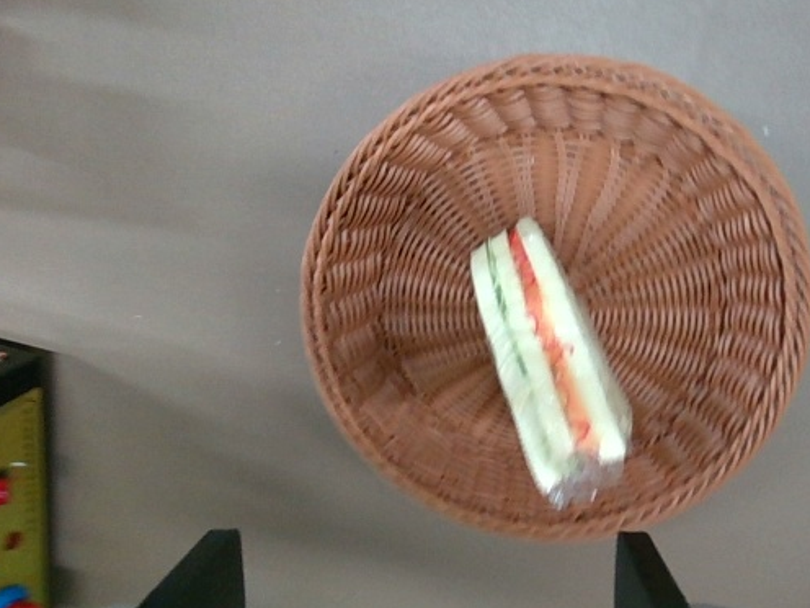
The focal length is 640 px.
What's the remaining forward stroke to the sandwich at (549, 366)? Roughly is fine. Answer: 17 cm.
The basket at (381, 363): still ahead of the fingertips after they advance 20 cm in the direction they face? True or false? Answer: True.
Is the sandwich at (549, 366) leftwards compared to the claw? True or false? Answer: False.
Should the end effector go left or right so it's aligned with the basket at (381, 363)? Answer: Left.
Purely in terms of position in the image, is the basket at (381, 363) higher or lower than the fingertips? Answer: Higher.
